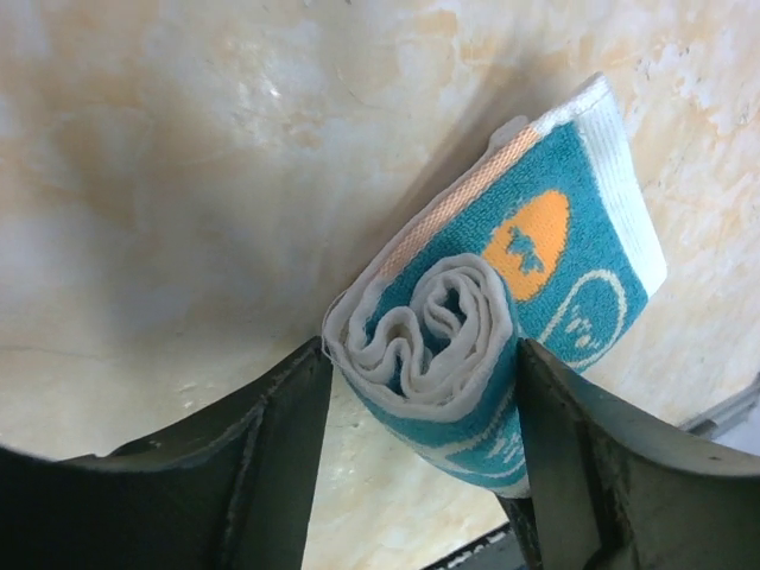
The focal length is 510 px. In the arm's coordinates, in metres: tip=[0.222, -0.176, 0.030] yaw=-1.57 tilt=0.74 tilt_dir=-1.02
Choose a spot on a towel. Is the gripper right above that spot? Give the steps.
Towel: at (526, 258)
Going straight down, the gripper lands at: (421, 351)
Error right in the picture: about 0.046 m
Error up in the picture: about 0.015 m
Picture right, in the arm's axes = (cos(yaw), sin(yaw)) = (cos(-1.57), sin(-1.57)) = (0.001, -1.000)
Picture up, in the arm's axes = (-sin(yaw), cos(yaw)) = (1.000, 0.001)
Move = error right * picture right + error up * picture up = 0.046 * (0.001, -1.000) + 0.015 * (1.000, 0.001) = (0.015, -0.046) m
Target = tip + move = (0.222, -0.176) + (0.015, -0.046) = (0.237, -0.222) m
Distance to move = sqrt(0.015^2 + (-0.046)^2) = 0.048 m
Lined up (within 0.02 m)? 0.048 >= 0.02, so no
